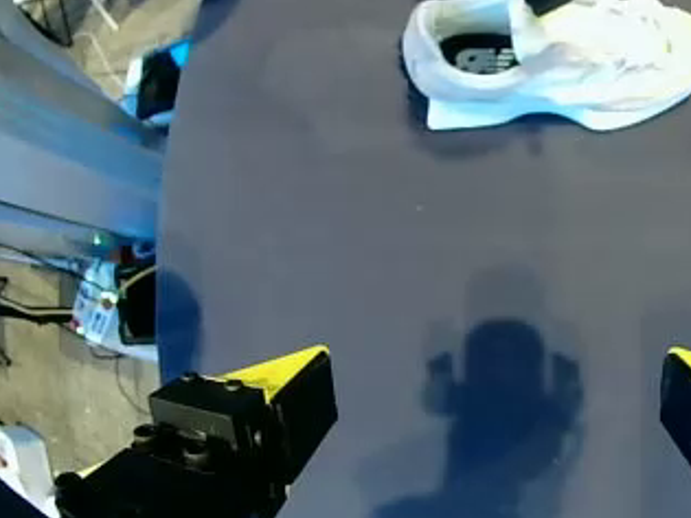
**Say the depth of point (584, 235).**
approximately 14.0in

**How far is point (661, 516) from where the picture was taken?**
approximately 12.3in

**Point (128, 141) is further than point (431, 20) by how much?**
approximately 18.3in

